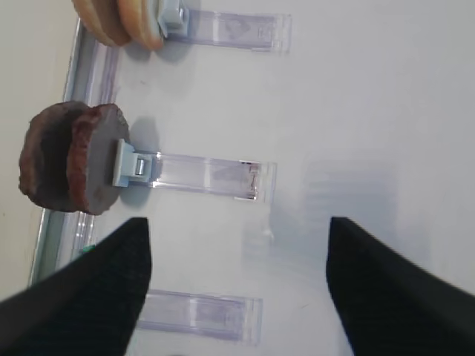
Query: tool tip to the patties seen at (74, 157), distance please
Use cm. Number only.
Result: 17.4
